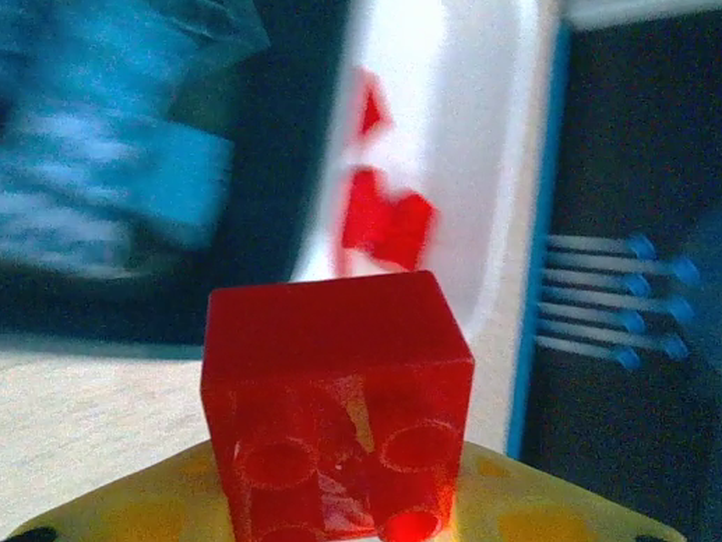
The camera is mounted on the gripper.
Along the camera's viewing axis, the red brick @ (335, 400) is 64 millimeters out.
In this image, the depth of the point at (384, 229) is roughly 337 millimeters.
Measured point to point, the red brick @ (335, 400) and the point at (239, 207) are 184 millimeters apart.
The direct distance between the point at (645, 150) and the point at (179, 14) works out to 490 millimeters.
